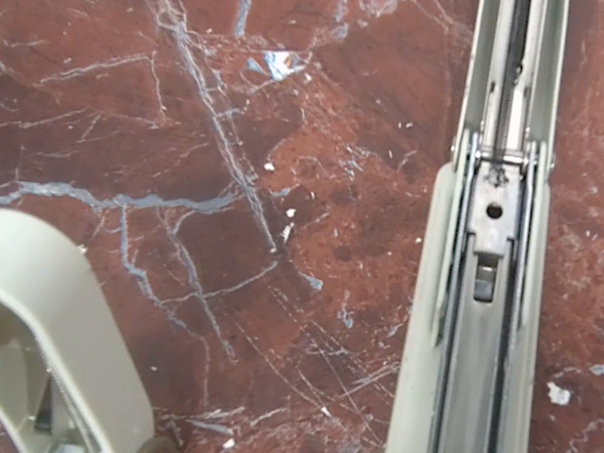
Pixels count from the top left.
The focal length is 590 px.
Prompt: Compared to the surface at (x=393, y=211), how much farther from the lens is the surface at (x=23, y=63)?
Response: around 42 mm

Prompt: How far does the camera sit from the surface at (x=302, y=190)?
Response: around 177 mm

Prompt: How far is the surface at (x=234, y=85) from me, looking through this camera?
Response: around 194 mm

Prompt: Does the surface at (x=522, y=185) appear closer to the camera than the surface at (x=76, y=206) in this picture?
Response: yes

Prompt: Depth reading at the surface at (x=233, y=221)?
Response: around 177 mm

